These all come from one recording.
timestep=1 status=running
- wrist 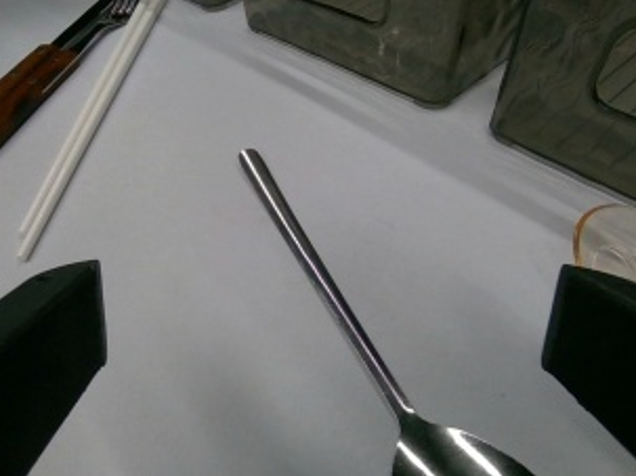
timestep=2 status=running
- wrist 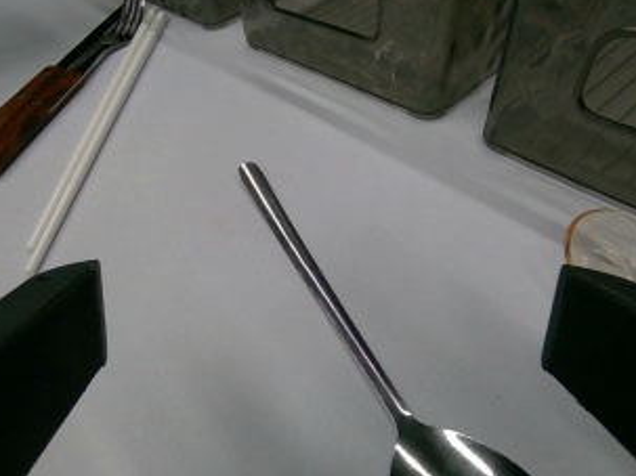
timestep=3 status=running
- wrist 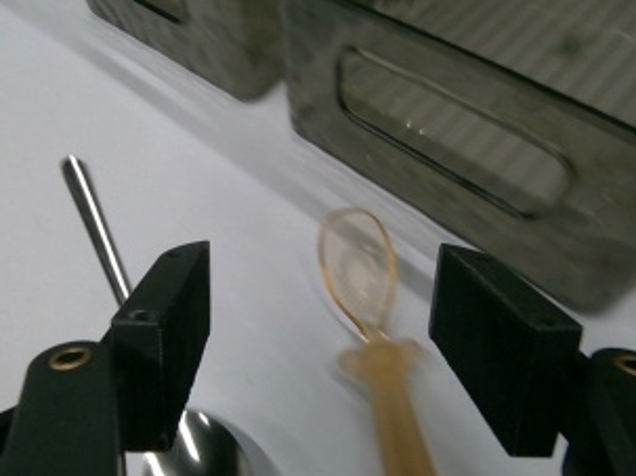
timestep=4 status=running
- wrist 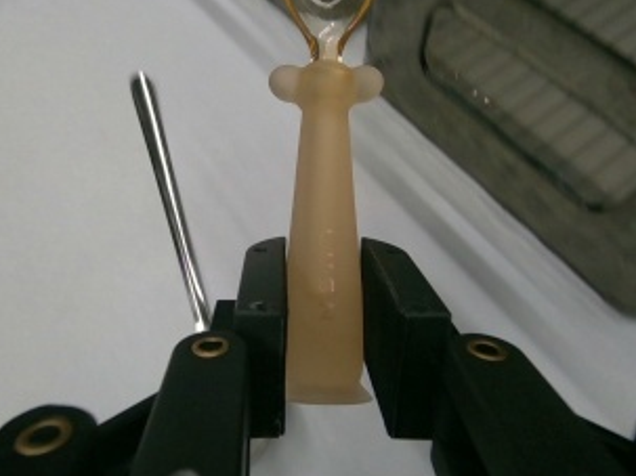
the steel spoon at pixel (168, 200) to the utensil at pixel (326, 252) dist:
117 mm.
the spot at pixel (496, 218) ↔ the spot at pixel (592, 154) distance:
49 mm.
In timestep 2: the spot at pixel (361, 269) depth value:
172 mm.
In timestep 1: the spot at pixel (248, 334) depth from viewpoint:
151 mm.
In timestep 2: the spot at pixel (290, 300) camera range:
165 mm.
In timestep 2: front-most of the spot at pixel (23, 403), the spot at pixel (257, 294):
The spot at pixel (23, 403).
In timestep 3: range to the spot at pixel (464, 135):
212 mm.
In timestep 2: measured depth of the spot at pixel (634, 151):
168 mm.
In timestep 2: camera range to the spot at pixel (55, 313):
71 mm.
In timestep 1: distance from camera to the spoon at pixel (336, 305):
156 mm.
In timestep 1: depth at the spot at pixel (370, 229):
178 mm.
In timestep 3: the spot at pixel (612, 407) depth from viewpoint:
61 mm.
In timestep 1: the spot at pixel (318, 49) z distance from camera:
254 mm.
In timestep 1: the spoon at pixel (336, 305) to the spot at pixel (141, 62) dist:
212 mm.
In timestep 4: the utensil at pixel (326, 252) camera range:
94 mm.
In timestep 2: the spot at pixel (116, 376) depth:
150 mm.
